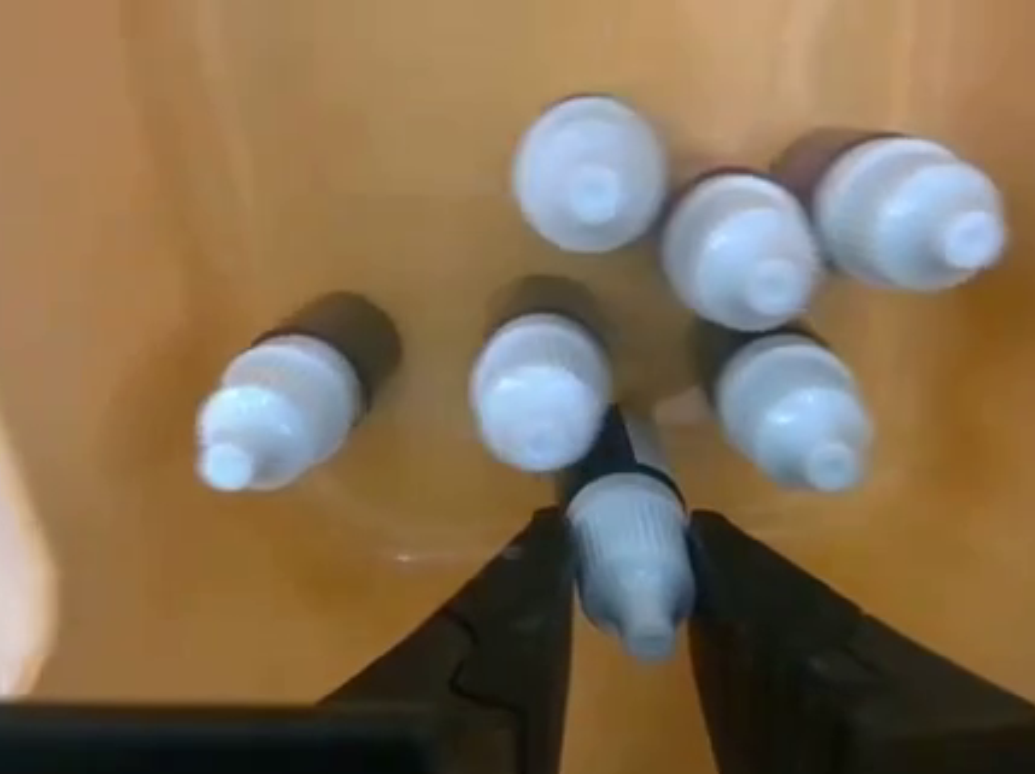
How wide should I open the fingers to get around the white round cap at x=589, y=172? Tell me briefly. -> Something like 0.017 m.
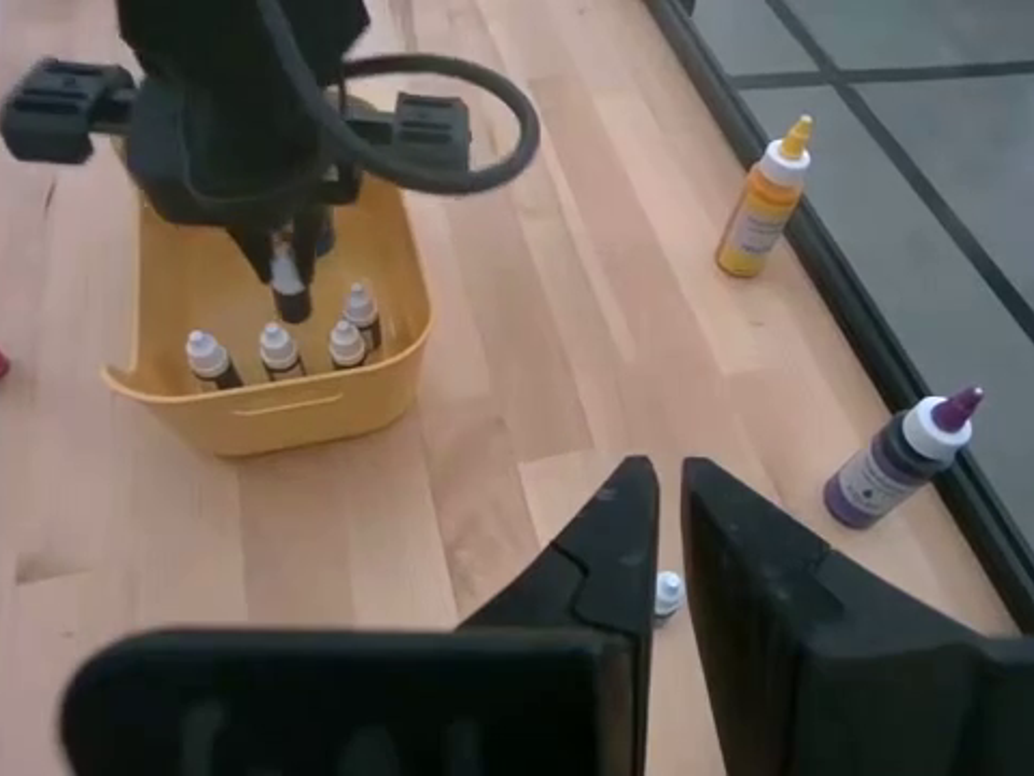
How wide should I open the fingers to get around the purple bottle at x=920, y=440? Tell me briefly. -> Something like 0.032 m.
